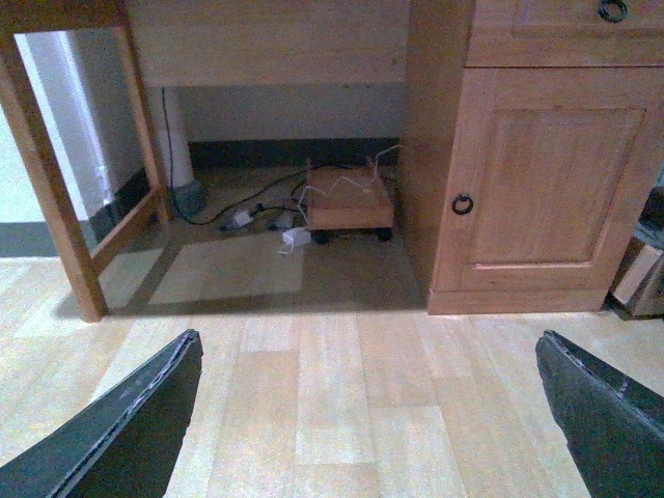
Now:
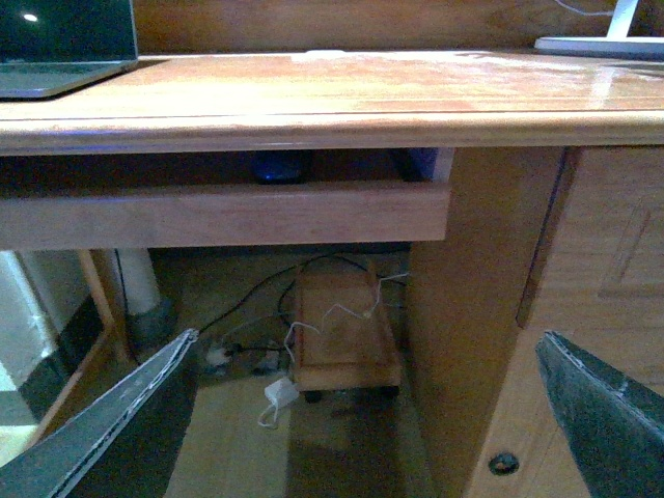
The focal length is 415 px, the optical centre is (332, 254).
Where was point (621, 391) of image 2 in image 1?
on the gripper
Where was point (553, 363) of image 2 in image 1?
on the gripper
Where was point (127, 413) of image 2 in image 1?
on the gripper
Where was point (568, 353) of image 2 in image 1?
on the gripper
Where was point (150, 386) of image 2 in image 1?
on the gripper
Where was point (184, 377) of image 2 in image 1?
on the gripper
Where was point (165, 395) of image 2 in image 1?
on the gripper
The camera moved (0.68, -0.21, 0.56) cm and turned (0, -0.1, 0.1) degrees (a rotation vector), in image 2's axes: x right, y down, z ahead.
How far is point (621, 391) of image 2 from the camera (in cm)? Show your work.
In image 1: it moves with the camera, so can't triangulate
Estimated depth ≈ 7.7 cm
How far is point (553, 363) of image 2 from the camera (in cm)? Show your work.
In image 1: it moves with the camera, so can't triangulate
Estimated depth ≈ 9.5 cm
